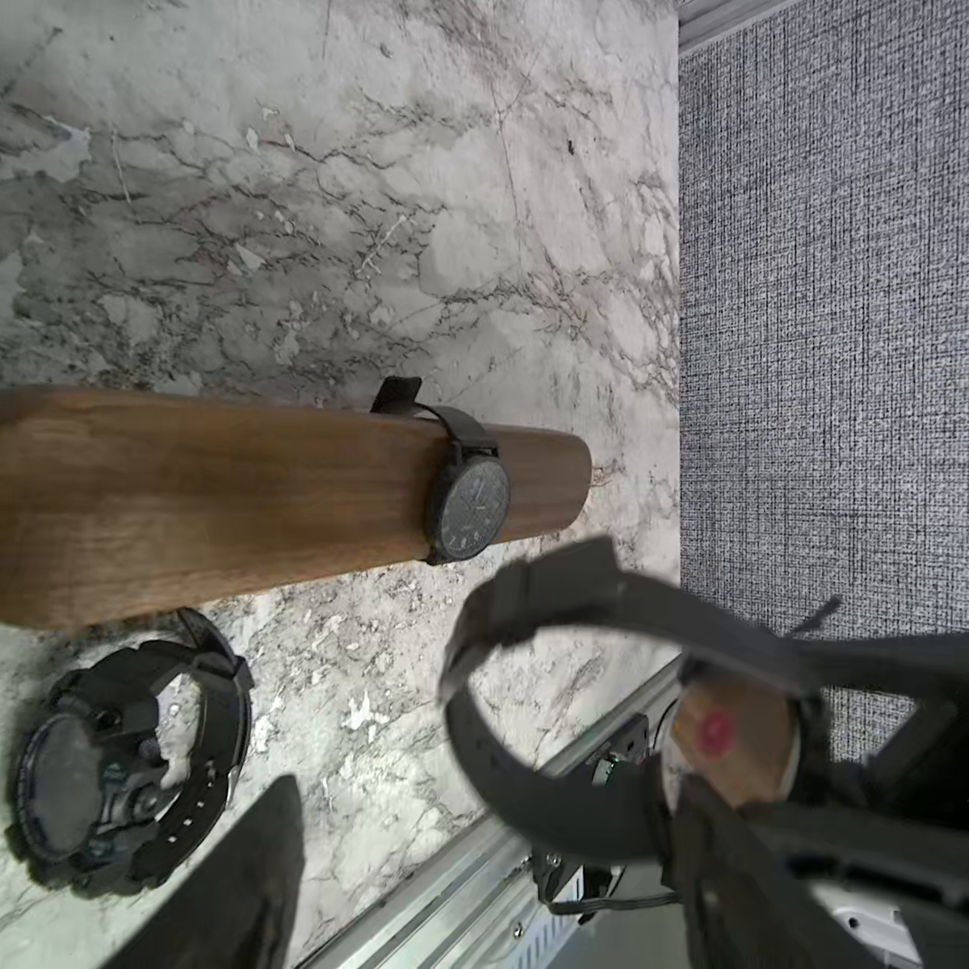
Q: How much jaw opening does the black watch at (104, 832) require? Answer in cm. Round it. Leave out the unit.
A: 7
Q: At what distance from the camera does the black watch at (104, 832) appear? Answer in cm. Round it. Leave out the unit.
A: 15
